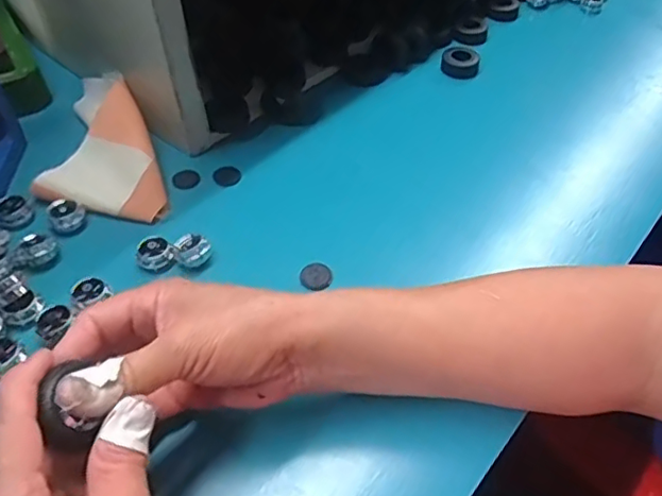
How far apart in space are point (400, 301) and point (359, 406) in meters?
0.08

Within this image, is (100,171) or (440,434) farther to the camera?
(100,171)

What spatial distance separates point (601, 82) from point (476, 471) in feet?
1.41

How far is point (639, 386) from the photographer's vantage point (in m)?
0.31

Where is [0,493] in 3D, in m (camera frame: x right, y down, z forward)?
(-0.123, 0.092, 0.248)

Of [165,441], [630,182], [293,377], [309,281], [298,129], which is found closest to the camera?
[293,377]

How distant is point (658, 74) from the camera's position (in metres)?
0.60

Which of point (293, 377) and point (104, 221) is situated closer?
point (293, 377)

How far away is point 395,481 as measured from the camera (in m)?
0.34

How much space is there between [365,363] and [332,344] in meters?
0.02

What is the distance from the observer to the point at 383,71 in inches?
23.53

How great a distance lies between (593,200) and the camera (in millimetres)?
470

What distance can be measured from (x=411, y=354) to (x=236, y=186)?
0.24m

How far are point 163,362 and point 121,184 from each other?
223 millimetres

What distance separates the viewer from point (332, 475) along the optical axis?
33.7 cm

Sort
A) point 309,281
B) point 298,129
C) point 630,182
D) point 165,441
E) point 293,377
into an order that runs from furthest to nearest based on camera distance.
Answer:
1. point 298,129
2. point 630,182
3. point 309,281
4. point 165,441
5. point 293,377

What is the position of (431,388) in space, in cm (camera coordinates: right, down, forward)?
(5.6, 7.6, 33.2)

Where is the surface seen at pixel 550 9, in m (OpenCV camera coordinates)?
(0.269, -0.292, 0.704)

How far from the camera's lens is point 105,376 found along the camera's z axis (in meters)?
0.29

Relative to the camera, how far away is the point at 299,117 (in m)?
0.55

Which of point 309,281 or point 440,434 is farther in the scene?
point 309,281

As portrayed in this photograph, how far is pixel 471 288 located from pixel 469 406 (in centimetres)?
7.1

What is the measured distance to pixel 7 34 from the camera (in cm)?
59.1
